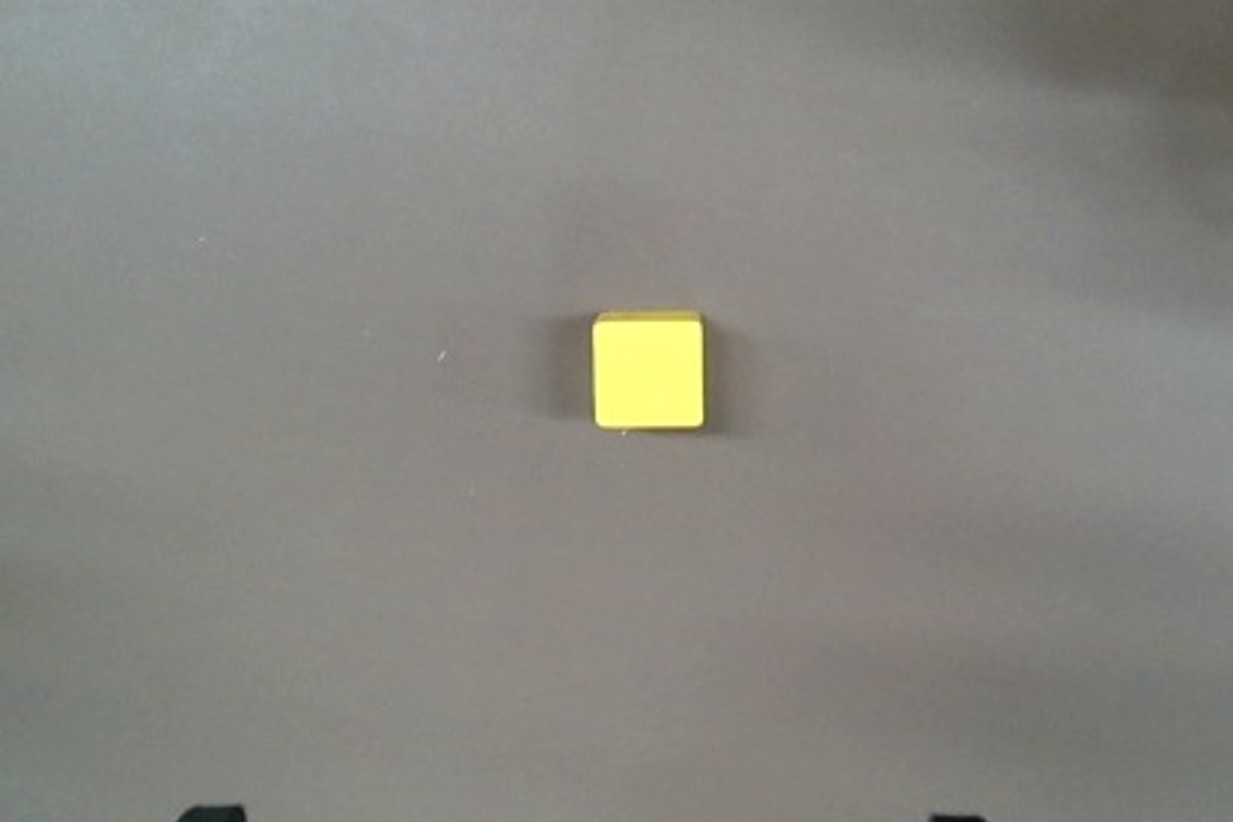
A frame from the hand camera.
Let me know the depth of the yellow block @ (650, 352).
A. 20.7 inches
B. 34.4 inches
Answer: A
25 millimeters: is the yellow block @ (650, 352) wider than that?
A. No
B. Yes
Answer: B
